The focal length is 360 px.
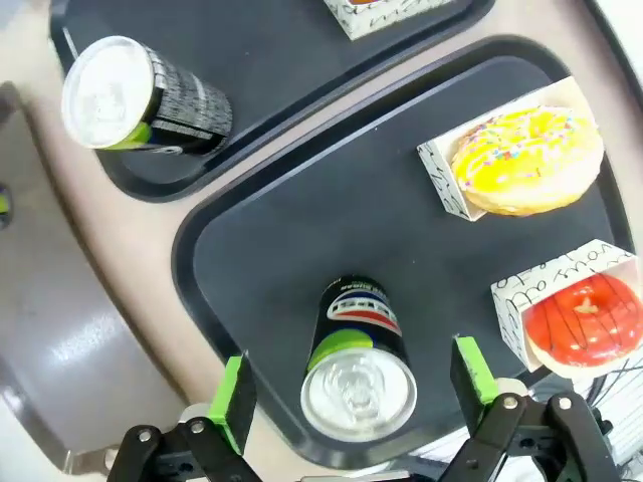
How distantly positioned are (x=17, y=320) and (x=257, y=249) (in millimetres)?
303

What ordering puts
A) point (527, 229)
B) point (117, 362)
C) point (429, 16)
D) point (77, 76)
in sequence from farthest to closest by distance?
point (117, 362) > point (527, 229) > point (429, 16) > point (77, 76)

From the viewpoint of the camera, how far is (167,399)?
293mm

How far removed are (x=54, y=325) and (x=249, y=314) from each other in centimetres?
21.5

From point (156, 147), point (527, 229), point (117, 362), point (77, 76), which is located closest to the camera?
point (77, 76)

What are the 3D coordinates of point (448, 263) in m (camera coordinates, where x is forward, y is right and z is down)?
(0.253, 0.092, 0.013)

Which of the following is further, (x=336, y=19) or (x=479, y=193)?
(x=336, y=19)

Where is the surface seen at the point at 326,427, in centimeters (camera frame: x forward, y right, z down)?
(15.4, 0.2, 8.4)

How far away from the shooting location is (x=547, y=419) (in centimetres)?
7.9

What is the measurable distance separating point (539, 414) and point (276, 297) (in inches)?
8.17

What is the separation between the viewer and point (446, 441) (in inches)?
18.05

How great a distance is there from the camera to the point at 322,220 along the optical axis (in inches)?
9.93

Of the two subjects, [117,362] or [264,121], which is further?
[117,362]

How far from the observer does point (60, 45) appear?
23.0 centimetres

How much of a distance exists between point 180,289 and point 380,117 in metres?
0.19

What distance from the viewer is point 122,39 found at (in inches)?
4.85

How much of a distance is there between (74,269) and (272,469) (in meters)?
0.26

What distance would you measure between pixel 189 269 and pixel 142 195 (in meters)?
0.07

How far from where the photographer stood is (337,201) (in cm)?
24.9

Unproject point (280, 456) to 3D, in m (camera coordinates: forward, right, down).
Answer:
(0.300, -0.038, 0.196)

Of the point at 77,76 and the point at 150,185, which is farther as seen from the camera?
the point at 150,185

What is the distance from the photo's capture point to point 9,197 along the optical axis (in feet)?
0.87

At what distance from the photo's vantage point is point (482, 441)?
72 millimetres
